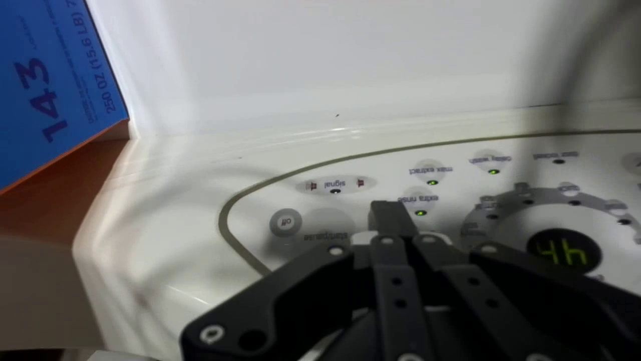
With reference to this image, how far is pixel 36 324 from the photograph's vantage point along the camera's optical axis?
25.8cm

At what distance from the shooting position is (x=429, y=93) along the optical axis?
0.24 m

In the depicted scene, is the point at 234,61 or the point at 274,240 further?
the point at 234,61

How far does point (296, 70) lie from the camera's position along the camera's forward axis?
24.0 cm

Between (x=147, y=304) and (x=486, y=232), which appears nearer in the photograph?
(x=486, y=232)

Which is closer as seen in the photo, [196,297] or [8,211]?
[196,297]

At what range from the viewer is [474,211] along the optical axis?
19.8cm

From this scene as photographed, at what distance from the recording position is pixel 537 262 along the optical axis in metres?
0.11

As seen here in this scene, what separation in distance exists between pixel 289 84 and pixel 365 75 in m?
0.05

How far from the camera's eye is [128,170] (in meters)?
0.24

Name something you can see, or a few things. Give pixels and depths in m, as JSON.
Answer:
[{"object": "button", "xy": [330, 220], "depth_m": 0.205}]

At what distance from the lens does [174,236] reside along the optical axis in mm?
209

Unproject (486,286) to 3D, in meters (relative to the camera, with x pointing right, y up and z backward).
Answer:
(0.043, -0.027, -0.096)

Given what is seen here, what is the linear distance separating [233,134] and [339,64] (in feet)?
0.29

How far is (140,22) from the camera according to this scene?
0.23 metres

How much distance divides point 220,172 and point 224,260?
0.06m

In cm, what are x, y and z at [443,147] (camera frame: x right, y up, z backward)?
(7.6, 2.2, -23.0)

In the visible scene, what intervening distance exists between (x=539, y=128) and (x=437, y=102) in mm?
64
